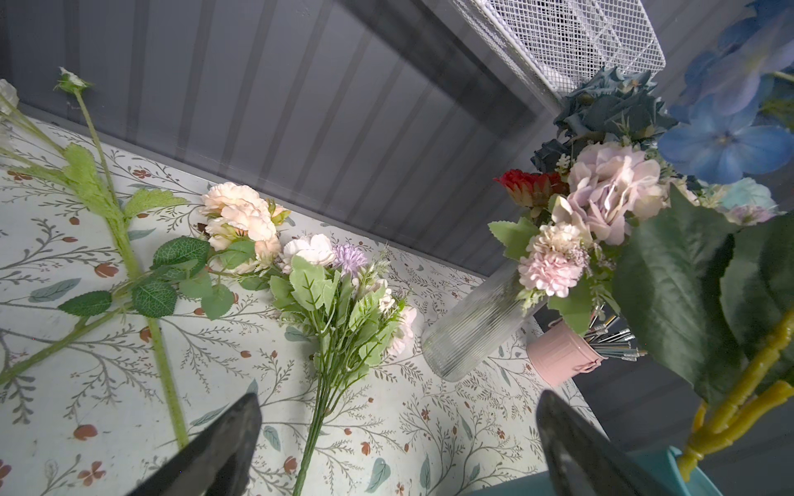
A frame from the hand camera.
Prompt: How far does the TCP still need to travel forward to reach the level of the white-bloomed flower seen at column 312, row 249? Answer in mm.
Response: Something like 201 millimeters.

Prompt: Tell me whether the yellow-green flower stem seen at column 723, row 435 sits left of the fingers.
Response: nope

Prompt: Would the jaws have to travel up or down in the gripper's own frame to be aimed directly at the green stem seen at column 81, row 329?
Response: In the gripper frame, the vertical direction toward the green stem seen at column 81, row 329 is down.

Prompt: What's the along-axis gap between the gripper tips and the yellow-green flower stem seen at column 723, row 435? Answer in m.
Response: 0.036 meters forward.

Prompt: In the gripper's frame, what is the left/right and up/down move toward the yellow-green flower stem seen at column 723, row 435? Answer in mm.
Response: Move 191 millimeters to the right and 77 millimeters down.

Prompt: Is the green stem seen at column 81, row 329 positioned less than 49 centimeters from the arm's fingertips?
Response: yep

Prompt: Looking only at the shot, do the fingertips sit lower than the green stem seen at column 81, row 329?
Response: Yep.

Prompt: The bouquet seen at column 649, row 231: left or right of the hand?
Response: Pretty sure it's right.

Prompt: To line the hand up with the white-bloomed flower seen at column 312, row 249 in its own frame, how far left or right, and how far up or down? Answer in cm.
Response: The in-plane displacement from the gripper axis to the white-bloomed flower seen at column 312, row 249 amounts to 8.9 centimeters to the left and 4.7 centimeters down.

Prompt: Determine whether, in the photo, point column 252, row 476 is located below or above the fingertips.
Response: Point column 252, row 476 appears below the fingertips in the photo.

